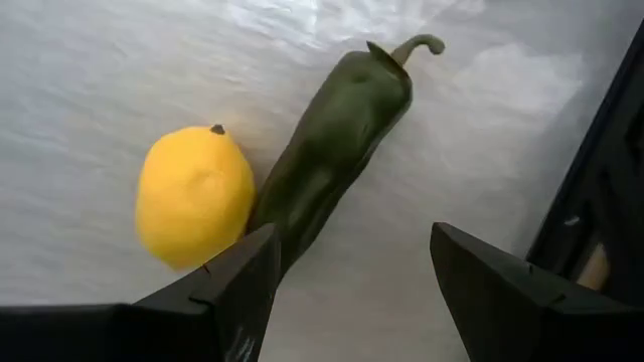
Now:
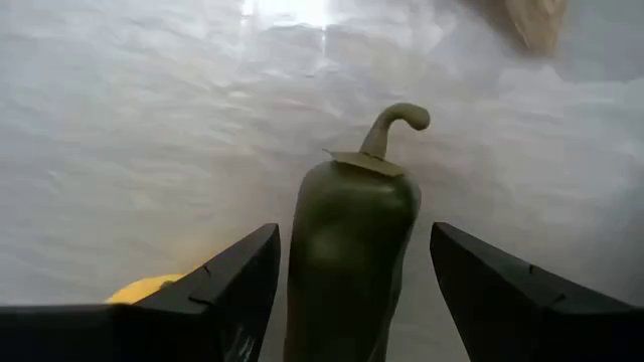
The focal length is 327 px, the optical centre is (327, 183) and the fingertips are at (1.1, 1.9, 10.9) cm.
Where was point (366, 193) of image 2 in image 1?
[384, 74]
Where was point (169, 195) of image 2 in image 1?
[212, 72]
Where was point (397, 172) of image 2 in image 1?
[408, 73]
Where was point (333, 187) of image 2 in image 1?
[366, 62]
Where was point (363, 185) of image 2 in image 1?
[385, 68]
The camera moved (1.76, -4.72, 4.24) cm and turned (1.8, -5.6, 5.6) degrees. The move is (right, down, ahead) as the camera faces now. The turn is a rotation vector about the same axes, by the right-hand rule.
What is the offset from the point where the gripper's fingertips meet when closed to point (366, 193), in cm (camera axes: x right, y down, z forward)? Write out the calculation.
Match in image 1: (384, 74)
Lens distortion: small
Corrected for the turn = (384, 74) rotated by (-1.8, 5.6, -5.6) degrees = (406, 77)
Shift in y = 77 - 193 = -116 px
Pixels from centre = 77 - 183 = -106 px
Depth = (focal length * move down - pixels from centre * move ahead) / shift = (327 * (-4.72) - (-106) * 4.24) / (-116) = (-1543.44 - (-449.44)) / (-116) = -1094 / (-116) = 9.4 cm
Right of the camera = (x - centre x) * depth / focal length = (366 - 327) * 9.4 / 327 = 1.1 cm
Down from the camera = (y - centre y) * depth / focal length = (193 - 183) * 9.4 / 327 = 0.3 cm
Offset = (right, down, depth) - fingertips = (1.1, 0.3, 9.4) - (1.1, 1.9, 10.9) = (0.0, -1.6, -1.5) cm
Is that point where the fingertips would close? no
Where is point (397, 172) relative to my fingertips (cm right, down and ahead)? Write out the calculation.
Match in image 1: (408, 73)
Lens distortion: small
Corrected for the turn = (408, 73) rotated by (-1.8, 5.6, -5.6) degrees = (431, 72)
Shift in y = 72 - 172 = -100 px
Pixels from centre = 72 - 183 = -111 px
Depth = (focal length * move down - pixels from centre * move ahead) / shift = (327 * (-4.72) - (-111) * 4.24) / (-100) = (-1543.44 - (-470.64)) / (-100) = -1072.8 / (-100) = 10.7 cm
Right of the camera = (x - centre x) * depth / focal length = (397 - 327) * 10.7 / 327 = 2.3 cm
Down from the camera = (y - centre y) * depth / focal length = (172 - 183) * 10.7 / 327 = -0.4 cm
Offset = (right, down, depth) - fingertips = (2.3, -0.4, 10.7) - (1.1, 1.9, 10.9) = (1.2, -2.3, -0.2) cm
Is that point where the fingertips would close? no
